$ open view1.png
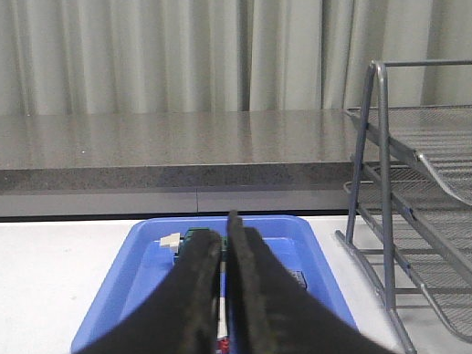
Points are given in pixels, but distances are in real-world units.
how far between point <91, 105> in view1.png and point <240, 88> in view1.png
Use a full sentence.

The distance of point <91, 105> in view1.png from point <240, 88> in view1.png is about 0.428 m.

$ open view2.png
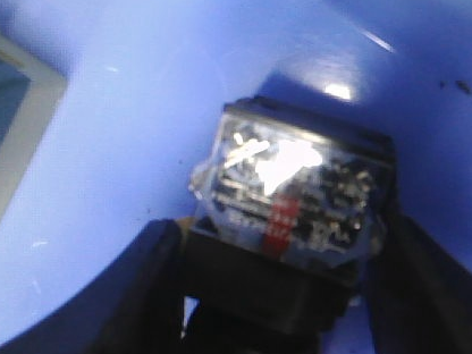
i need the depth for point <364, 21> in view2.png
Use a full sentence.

Relative to the camera, point <364, 21> in view2.png sits at a depth of 0.115 m.

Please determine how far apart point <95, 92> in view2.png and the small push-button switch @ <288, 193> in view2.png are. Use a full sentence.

Point <95, 92> in view2.png and the small push-button switch @ <288, 193> in view2.png sit about 0.062 m from each other.

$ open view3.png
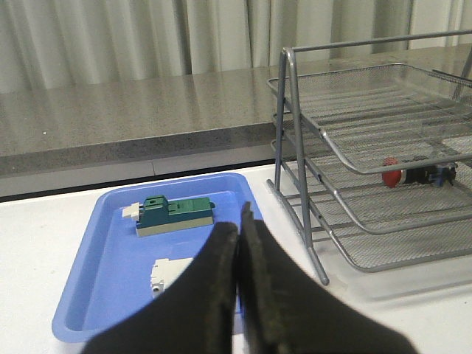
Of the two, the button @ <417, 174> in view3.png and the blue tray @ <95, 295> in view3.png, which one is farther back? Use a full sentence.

Depth comparison of the button @ <417, 174> in view3.png and the blue tray @ <95, 295> in view3.png: the farther is the button.

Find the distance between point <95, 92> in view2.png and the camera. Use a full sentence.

Along the camera's viewing axis, point <95, 92> in view2.png is 0.139 m out.

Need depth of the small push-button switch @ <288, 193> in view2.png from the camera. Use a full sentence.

The camera is separated from the small push-button switch @ <288, 193> in view2.png by 0.103 m.

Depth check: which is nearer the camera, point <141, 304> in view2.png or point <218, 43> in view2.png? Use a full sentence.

Between point <141, 304> in view2.png and point <218, 43> in view2.png, the one that comes first in depth is point <141, 304> in view2.png.

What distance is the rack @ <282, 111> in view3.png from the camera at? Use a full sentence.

The z-distance from the camera to the rack @ <282, 111> in view3.png is 0.532 m.

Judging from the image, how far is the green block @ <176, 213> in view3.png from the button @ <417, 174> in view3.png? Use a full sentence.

The vector from the green block @ <176, 213> in view3.png to the button @ <417, 174> in view3.png has a length of 0.385 m.

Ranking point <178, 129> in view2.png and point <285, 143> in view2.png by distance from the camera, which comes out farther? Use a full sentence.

Of the pair point <178, 129> in view2.png and point <285, 143> in view2.png, the one farther out is point <178, 129> in view2.png.

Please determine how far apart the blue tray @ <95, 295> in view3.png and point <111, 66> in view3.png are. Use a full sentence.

The direct distance between the blue tray @ <95, 295> in view3.png and point <111, 66> in view3.png works out to 0.909 m.

